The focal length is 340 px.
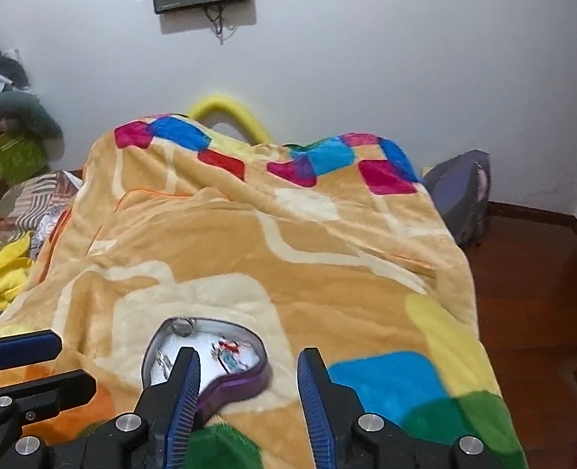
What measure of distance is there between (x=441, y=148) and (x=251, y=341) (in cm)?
151.7

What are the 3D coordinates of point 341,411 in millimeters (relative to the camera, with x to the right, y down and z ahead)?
(16, 48, 84)

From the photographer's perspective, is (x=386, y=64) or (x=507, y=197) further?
(x=507, y=197)

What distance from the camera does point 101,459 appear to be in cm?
5.4

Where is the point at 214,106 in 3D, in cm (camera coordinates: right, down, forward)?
(-31.1, -57.1, 140.7)

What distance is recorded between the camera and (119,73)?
4.391 ft

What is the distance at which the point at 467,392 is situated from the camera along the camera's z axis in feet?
0.799

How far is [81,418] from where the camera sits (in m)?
0.207

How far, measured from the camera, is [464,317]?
46.3cm

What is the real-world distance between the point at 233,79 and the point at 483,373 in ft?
4.671

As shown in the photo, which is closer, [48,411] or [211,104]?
[48,411]

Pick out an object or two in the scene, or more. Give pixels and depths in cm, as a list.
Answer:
- dark backpack (459, 197): 126.8 cm
- multicoloured blanket (311, 252): 38.9 cm
- box (233, 379): 23.0 cm

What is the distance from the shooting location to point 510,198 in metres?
1.570

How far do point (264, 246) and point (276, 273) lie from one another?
0.042 m

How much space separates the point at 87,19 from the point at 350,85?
4.105 feet

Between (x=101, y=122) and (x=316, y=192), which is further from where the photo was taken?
(x=101, y=122)

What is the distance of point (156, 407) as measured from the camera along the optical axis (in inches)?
3.10

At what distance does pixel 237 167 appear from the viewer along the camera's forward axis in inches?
28.28
